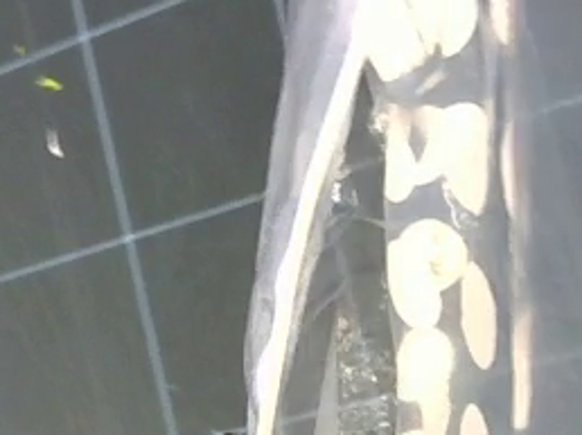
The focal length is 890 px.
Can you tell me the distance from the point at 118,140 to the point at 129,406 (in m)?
0.136

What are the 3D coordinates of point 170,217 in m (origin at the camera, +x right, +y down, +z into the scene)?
(-0.060, 0.001, 0.447)

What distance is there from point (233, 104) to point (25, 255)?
0.448 ft

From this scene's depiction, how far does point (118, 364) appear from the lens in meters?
0.446

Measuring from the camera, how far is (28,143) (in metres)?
0.476

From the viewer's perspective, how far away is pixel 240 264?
43.3 cm

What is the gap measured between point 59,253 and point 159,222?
0.192ft

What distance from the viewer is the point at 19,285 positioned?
0.468 meters

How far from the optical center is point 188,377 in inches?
17.10

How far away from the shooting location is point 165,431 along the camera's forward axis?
1.425 feet

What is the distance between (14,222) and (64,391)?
94 millimetres

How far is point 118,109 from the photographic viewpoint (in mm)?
463

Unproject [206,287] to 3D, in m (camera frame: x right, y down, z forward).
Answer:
(-0.042, 0.035, 0.437)

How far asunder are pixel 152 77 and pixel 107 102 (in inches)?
1.08

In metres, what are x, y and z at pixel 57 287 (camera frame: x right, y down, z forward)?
(-0.122, 0.037, 0.461)

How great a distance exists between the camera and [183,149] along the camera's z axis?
449 millimetres

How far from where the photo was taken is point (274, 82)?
0.440 m

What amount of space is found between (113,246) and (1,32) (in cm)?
13.4
